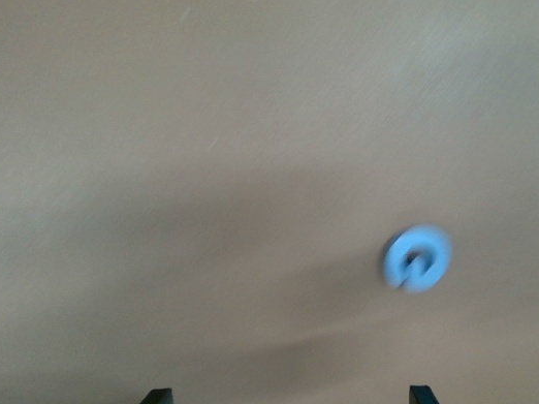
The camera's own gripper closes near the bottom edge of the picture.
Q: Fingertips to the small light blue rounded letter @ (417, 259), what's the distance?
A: Looks like 3.7 inches.
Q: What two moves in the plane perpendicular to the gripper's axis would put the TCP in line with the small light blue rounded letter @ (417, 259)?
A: It's 2.5 inches right and 1.9 inches up in the gripper's frame.
